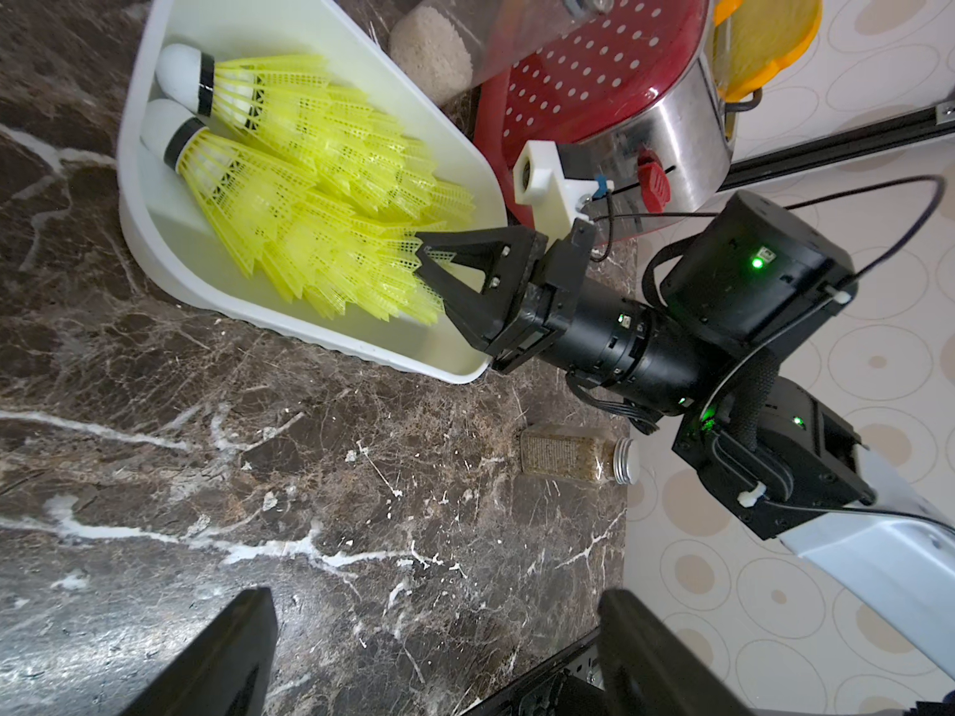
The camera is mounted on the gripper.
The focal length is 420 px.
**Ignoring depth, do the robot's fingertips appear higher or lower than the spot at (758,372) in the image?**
lower

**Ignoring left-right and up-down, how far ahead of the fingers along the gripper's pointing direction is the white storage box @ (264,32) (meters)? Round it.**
0.21 meters

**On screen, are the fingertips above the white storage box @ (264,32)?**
no

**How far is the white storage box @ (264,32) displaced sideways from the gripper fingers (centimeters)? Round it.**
9 centimeters left

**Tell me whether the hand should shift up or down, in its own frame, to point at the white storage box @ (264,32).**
up

